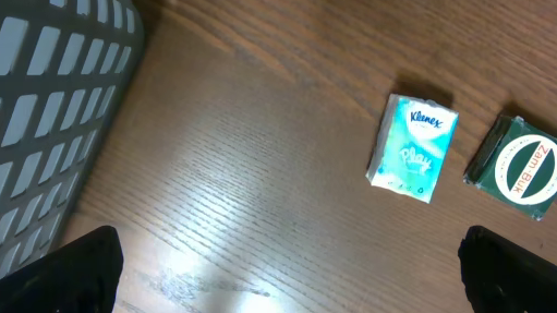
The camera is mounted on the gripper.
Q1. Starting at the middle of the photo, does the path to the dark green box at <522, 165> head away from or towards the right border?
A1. towards

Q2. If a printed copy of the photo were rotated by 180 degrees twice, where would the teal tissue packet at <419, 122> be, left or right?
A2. right

